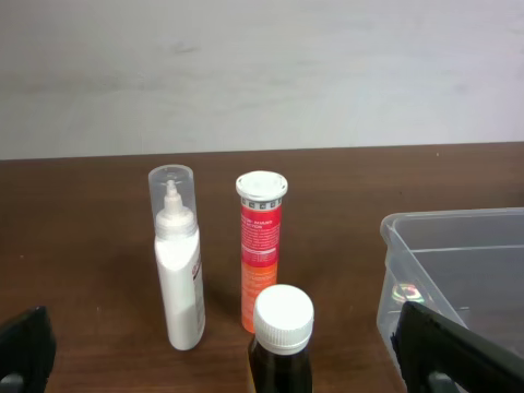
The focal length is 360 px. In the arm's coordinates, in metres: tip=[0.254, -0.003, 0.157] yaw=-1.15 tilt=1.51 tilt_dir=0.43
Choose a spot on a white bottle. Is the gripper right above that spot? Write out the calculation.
White bottle: at (177, 240)
Spot straight below the gripper: below the image
Offset right in the image ≈ -0.036 m
Offset up in the image ≈ 0.129 m
Image right, in the arm's axes = (cos(yaw), sin(yaw)) = (cos(-1.15), sin(-1.15)) = (0.408, -0.913)
Image up, in the arm's axes = (-sin(yaw), cos(yaw)) = (0.913, 0.408)
Move = offset right · image right + offset up · image up = -0.036 · (0.408, -0.913) + 0.129 · (0.913, 0.408) = (0.103, 0.085) m
Goal = tip + move = (0.254, -0.003) + (0.103, 0.085) = (0.357, 0.082) m
Distance to move = √(0.103² + 0.085²) = 0.134 m
Lined up (within 0.02 m)? 0.134 ≥ 0.02, so no
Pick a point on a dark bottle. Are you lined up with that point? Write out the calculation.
Dark bottle: at (284, 310)
Spot straight below the gripper: below the image
Offset right in the image ≈ 0.027 m
Offset up in the image ≈ 0.058 m
Image right, in the arm's axes = (cos(yaw), sin(yaw)) = (cos(-1.15), sin(-1.15)) = (0.408, -0.913)
Image up, in the arm's axes = (-sin(yaw), cos(yaw)) = (0.913, 0.408)
Move = offset right · image right + offset up · image up = 0.027 · (0.408, -0.913) + 0.058 · (0.913, 0.408) = (0.064, -0.001) m
Goal = tip + move = (0.254, -0.003) + (0.064, -0.001) = (0.318, -0.004) m
Distance to move = √(0.064² + (-0.001)²) = 0.064 m
Lined up (within 0.02 m)? 0.064 ≥ 0.02, so no
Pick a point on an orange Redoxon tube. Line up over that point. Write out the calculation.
Orange Redoxon tube: at (262, 186)
Spot straight below the gripper: below the image
Offset right in the image ≈ 0.022 m
Offset up in the image ≈ 0.141 m
Image right, in the arm's axes = (cos(yaw), sin(yaw)) = (cos(-1.15), sin(-1.15)) = (0.408, -0.913)
Image up, in the arm's axes = (-sin(yaw), cos(yaw)) = (0.913, 0.408)
Move = offset right · image right + offset up · image up = 0.022 · (0.408, -0.913) + 0.141 · (0.913, 0.408) = (0.138, 0.037) m
Goal = tip + move = (0.254, -0.003) + (0.138, 0.037) = (0.392, 0.034) m
Distance to move = √(0.138² + 0.037²) = 0.143 m
Lined up before moving (within 0.02 m)? 0.143 ≥ 0.02, so no
